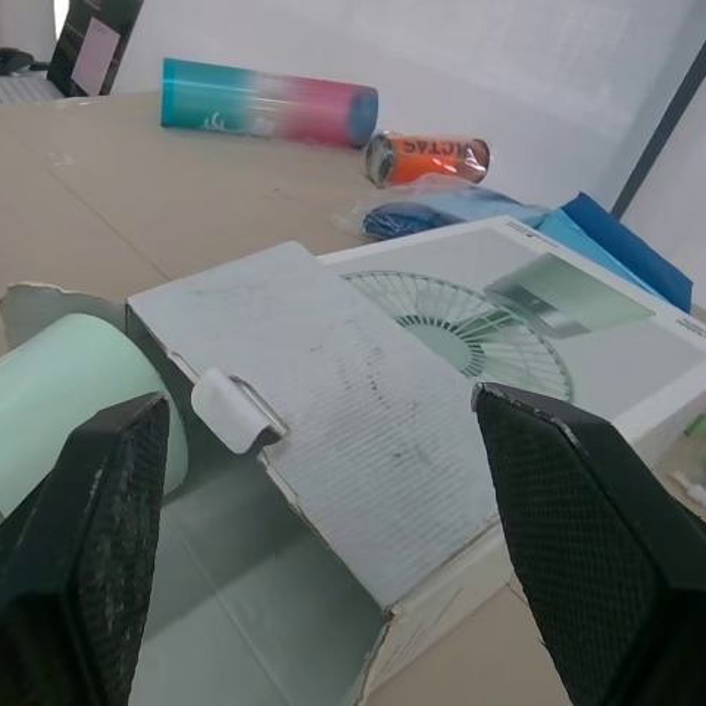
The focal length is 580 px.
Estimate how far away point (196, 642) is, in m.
0.207
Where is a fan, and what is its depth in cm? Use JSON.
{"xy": [483, 339], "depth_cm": 24.2}
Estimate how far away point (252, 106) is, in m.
0.597
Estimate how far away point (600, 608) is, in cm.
6.6
